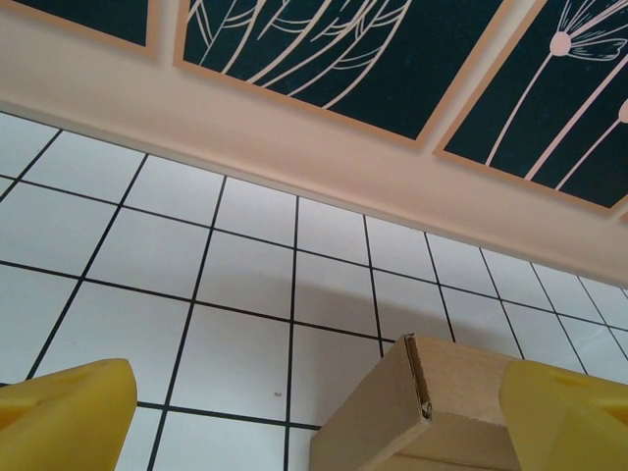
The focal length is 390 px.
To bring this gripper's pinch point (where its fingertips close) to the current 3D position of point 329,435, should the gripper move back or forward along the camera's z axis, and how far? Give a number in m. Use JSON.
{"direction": "forward", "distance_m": 0.195}

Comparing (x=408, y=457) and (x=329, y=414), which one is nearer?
(x=408, y=457)

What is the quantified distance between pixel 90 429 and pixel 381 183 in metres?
0.522

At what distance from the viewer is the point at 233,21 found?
1.368ft

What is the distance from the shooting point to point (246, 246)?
0.441m

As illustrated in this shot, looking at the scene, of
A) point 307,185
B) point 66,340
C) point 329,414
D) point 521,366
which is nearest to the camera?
point 521,366

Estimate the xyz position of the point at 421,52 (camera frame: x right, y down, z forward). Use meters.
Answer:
(0.124, -0.211, 0.439)

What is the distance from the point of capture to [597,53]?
438 millimetres

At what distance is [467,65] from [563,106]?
0.144 m

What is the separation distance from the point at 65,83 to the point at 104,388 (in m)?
0.506

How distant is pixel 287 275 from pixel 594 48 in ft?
1.410

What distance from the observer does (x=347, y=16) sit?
16.25 inches

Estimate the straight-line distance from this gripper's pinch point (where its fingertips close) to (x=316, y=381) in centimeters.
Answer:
28.4

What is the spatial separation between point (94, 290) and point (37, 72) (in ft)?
0.971

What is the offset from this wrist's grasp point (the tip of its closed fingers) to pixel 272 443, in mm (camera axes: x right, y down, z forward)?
(-33, 131, 217)

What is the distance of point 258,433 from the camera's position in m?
0.312

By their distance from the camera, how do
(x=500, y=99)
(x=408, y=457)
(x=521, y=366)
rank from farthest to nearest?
(x=500, y=99) > (x=408, y=457) > (x=521, y=366)

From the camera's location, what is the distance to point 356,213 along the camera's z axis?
553mm

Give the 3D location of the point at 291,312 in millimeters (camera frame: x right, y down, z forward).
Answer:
(-21, 77, 403)

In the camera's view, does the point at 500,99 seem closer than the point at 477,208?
Yes

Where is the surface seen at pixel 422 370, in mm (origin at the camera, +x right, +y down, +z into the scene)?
(59, 71, 207)

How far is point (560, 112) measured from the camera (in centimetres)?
48.8

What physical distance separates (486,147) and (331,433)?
0.421 meters

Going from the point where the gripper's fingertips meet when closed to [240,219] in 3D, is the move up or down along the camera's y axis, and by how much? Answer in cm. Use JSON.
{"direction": "up", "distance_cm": 5.6}

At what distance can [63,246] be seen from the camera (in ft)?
1.184

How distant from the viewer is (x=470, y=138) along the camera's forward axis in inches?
20.28

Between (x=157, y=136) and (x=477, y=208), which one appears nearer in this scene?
(x=157, y=136)
